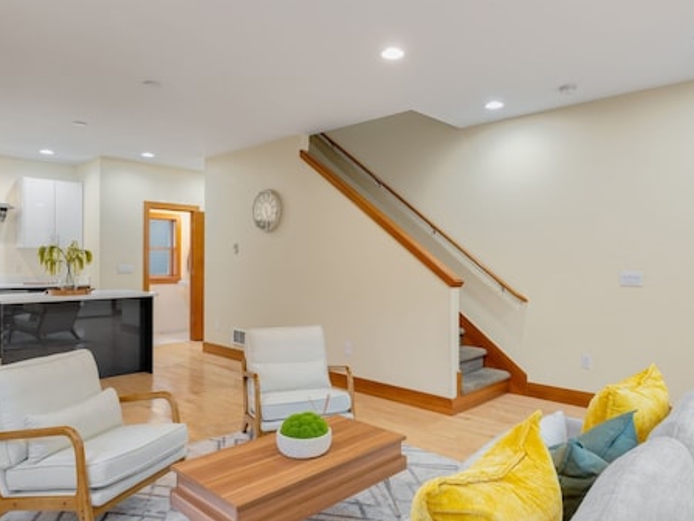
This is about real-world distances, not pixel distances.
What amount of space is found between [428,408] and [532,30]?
9.89ft

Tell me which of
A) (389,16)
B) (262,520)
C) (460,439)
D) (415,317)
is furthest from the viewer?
(415,317)

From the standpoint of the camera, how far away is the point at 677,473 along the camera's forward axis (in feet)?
3.46

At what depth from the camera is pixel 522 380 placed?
190 inches

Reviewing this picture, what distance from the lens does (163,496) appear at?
2.74m

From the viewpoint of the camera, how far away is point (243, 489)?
1.98 metres

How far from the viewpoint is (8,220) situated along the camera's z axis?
700 centimetres

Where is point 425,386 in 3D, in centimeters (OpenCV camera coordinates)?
(69, 111, 446)

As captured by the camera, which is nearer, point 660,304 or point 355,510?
point 355,510

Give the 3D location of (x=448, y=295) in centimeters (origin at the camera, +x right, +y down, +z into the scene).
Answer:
(87, 30, 434)

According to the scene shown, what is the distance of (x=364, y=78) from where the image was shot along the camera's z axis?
3.82 m

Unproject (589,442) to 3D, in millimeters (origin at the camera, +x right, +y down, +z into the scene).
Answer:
(759, 570, 1591)

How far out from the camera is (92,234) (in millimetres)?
7116

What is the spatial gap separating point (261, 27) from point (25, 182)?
542cm

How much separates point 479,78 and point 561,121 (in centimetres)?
121

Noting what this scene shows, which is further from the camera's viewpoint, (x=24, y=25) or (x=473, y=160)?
(x=473, y=160)

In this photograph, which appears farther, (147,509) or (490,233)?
(490,233)

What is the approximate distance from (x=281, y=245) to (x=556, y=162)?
9.93ft

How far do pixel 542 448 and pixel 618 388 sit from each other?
797mm

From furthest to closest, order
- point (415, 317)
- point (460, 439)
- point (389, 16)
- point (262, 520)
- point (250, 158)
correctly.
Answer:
point (250, 158) > point (415, 317) > point (460, 439) > point (389, 16) > point (262, 520)

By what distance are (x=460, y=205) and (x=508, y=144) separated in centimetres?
77

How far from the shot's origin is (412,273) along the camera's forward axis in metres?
4.61

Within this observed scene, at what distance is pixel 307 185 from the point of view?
5.50 metres
